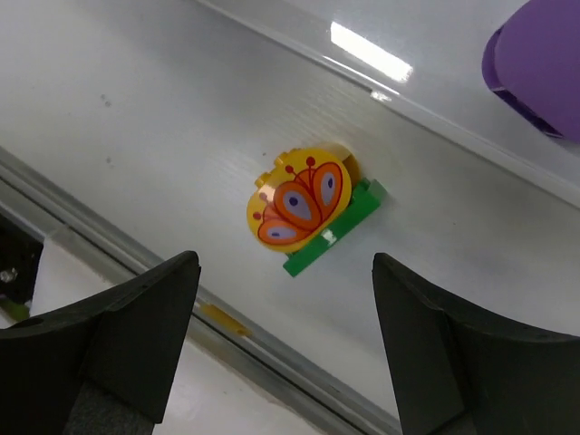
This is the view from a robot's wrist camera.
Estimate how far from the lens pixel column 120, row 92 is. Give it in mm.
Depth: 231 millimeters.
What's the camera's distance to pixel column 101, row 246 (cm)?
Looks like 27.7 centimeters.
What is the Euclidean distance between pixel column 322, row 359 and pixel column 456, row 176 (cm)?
My estimate is 14.8 centimeters.
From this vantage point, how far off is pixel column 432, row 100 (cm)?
It's about 17.3 centimeters away.
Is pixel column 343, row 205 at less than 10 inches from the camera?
Yes
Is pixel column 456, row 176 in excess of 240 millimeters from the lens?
No
